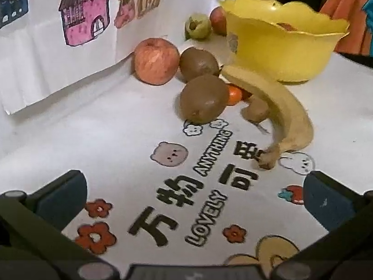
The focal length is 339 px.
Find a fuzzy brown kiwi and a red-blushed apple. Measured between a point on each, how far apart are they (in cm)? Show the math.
Fuzzy brown kiwi: at (203, 96), depth ≈ 38.1 cm
Red-blushed apple: at (155, 60), depth ≈ 44.3 cm
Gap across the image ≈ 7.7 cm
Depth gap = 44.3 - 38.1 = 6.2 cm
Straight-line distance = √(gap across the image² + depth gap²) = √(7.7² + 6.2²) = 9.9 cm
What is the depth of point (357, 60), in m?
1.073
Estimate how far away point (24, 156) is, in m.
0.292
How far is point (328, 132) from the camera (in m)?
0.408
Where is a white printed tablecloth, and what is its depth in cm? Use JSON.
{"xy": [365, 122], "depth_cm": 44.3}
